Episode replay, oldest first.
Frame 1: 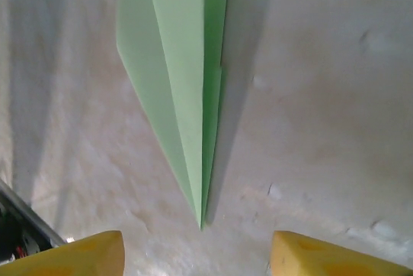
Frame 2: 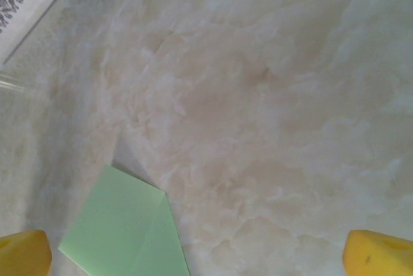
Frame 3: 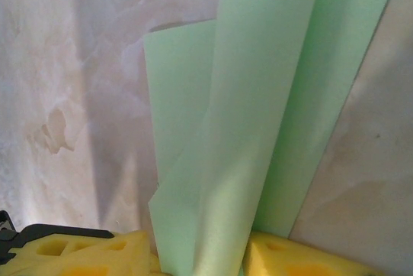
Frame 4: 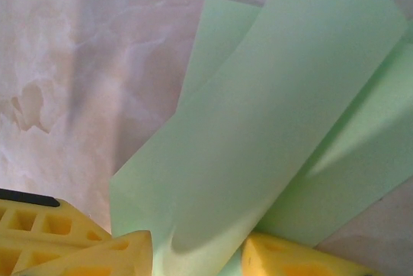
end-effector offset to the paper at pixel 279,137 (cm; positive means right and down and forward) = 2.1, -3.8, 0.0
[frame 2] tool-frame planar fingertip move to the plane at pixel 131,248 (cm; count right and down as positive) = -5.9, 13.9
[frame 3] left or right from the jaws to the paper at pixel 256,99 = right
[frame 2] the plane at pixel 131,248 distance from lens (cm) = 27.0
